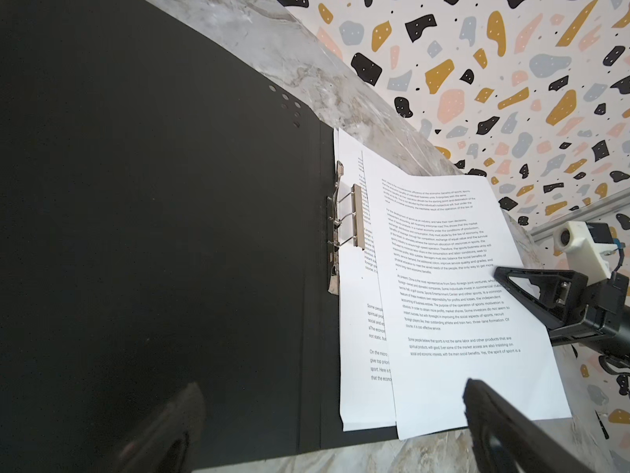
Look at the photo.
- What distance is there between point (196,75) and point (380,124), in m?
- Roughly 0.277 metres
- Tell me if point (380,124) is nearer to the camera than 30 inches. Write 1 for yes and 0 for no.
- 1
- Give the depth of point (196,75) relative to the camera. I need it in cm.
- Roughly 23.2 centimetres
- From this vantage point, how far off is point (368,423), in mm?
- Roughly 194 millimetres
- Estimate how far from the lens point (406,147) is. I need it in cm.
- Roughly 44.3 centimetres
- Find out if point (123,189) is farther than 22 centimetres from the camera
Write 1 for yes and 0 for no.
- 0
